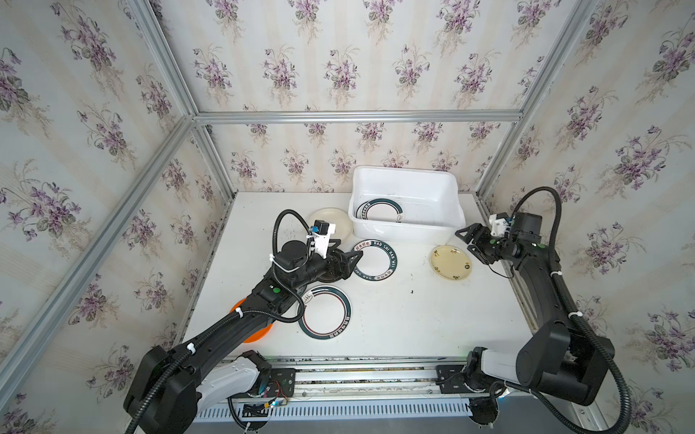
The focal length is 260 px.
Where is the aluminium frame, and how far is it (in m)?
(518, 116), 0.988 m
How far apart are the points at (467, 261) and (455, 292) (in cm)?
13.2
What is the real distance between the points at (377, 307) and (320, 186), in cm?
62.5
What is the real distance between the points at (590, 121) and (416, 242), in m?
0.635
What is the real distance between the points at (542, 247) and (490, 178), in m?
0.705
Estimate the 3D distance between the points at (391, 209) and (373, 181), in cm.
14.6
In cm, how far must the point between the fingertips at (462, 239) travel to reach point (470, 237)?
8.8
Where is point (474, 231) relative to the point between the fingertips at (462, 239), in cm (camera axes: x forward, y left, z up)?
-9.1, 0.4, 3.1
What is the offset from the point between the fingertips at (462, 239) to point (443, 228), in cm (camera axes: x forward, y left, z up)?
11.8, 1.7, 3.0
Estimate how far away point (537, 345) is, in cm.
42.9
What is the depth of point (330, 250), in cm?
76.7
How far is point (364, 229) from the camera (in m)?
1.070
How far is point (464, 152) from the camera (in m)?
1.144
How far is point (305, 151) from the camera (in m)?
1.134
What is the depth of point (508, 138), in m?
1.058
